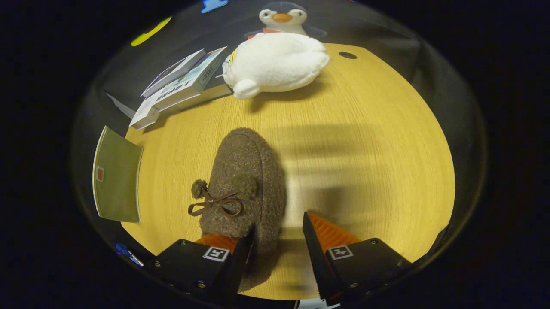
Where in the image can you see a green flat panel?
[117, 176]

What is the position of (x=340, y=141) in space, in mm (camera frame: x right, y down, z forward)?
(90, -31, 194)

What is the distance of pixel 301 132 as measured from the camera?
20.9cm

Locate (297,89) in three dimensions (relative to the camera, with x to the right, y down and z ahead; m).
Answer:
(0.036, -0.160, 0.242)

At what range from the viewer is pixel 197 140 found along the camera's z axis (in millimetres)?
241

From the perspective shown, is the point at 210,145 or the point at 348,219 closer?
the point at 348,219

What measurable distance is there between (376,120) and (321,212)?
0.195m

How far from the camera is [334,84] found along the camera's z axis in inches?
9.26

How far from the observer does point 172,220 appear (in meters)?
0.191

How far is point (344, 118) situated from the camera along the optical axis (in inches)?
8.09

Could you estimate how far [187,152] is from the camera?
0.773 ft

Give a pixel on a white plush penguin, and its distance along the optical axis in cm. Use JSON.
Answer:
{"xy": [275, 64], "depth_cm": 14.9}

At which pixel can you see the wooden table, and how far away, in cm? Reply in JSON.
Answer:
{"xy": [377, 163], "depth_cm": 17.2}

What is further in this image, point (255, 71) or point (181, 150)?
point (181, 150)

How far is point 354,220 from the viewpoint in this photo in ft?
0.499

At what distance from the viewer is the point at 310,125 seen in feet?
0.693

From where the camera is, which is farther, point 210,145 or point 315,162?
point 210,145

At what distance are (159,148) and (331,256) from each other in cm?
40.6

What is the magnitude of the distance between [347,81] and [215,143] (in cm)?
30.7

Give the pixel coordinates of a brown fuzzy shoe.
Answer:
(247, 184)

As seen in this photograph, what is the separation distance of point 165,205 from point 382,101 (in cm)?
50.4
